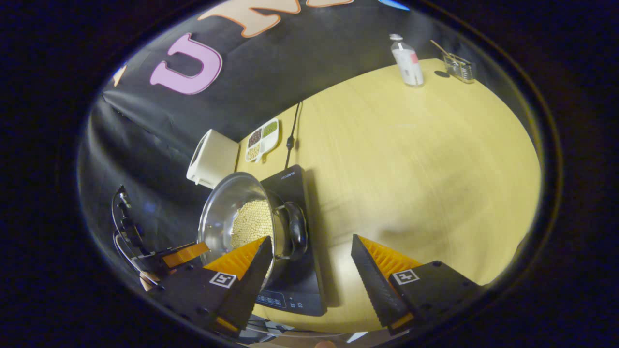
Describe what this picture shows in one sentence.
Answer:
A fisheye view from a gripper with black and orange jaws shows a light wooden table holding a metal pot of small yellowish pieces on a black cooktop, with a sectioned white tray, a clear bottle and a wire holder farther back, in front of a dark backdrop with large colored letters.
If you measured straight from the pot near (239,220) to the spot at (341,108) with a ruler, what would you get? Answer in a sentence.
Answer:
I get 42.7 centimetres.
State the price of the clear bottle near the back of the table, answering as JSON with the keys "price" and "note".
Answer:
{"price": null, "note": "The photo doesn't show what the bottle cost, so I can't tell."}
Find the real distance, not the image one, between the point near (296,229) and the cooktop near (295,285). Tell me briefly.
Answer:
12.0 centimetres or so.
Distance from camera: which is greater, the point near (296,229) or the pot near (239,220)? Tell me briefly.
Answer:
Farther: the pot
